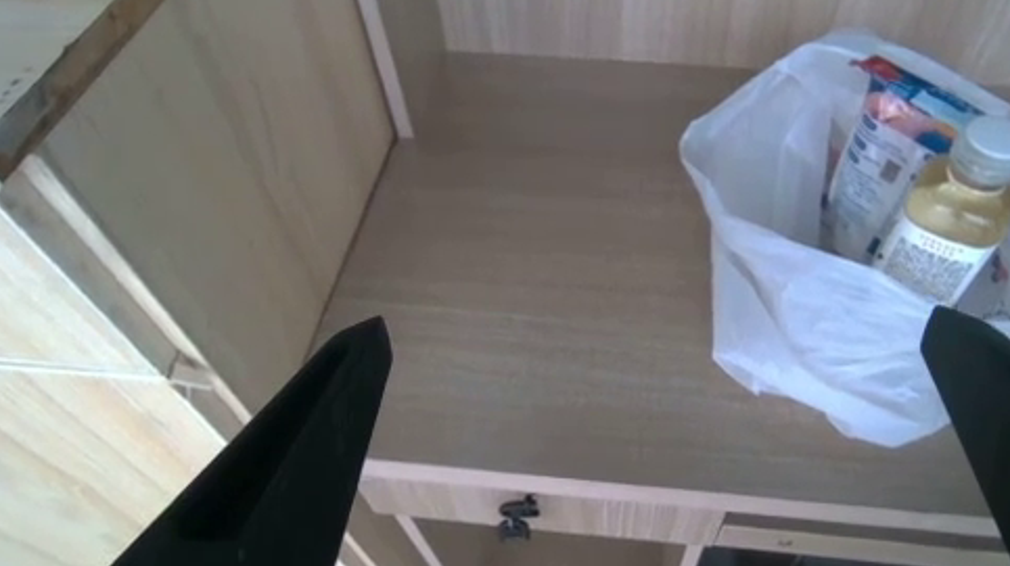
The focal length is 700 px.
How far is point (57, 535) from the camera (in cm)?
63.1
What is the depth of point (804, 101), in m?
0.553
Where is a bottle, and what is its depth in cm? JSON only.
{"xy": [962, 203], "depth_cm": 39.2}
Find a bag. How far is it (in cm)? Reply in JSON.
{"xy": [820, 322], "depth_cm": 42.6}
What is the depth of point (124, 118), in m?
0.307
